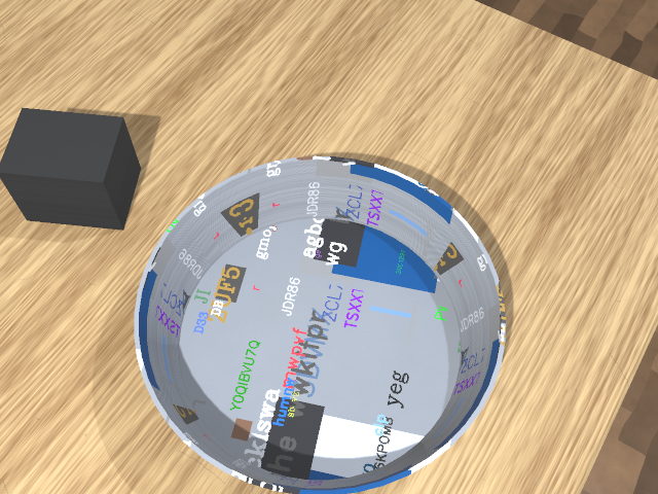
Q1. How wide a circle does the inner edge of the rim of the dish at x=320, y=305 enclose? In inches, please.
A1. 5 in

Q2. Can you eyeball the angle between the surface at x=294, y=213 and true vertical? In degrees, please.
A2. 19 deg

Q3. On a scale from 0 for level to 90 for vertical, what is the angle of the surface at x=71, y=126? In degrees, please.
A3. 0 deg

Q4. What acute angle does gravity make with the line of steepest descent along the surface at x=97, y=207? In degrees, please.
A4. 0 deg

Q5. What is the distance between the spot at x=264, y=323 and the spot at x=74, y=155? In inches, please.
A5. 4 in

